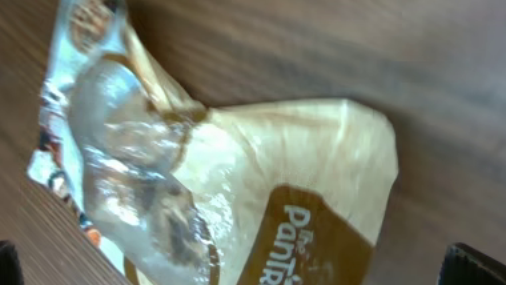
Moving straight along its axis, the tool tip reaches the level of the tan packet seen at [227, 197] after 9.3 cm.
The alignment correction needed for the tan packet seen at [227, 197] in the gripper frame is 0.1 cm left and 5.0 cm down.
